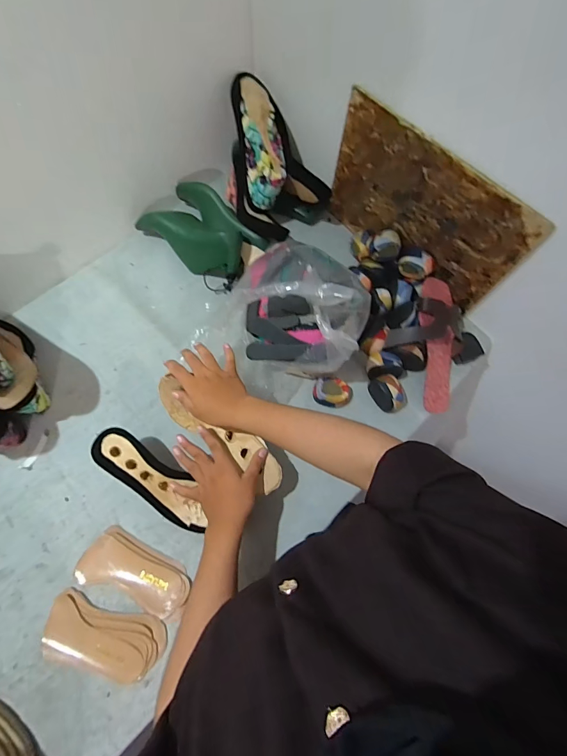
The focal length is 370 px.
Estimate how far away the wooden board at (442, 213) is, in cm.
65.8
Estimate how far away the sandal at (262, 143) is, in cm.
70.9
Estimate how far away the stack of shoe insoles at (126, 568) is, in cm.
56.7
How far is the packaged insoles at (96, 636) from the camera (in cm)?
54.3
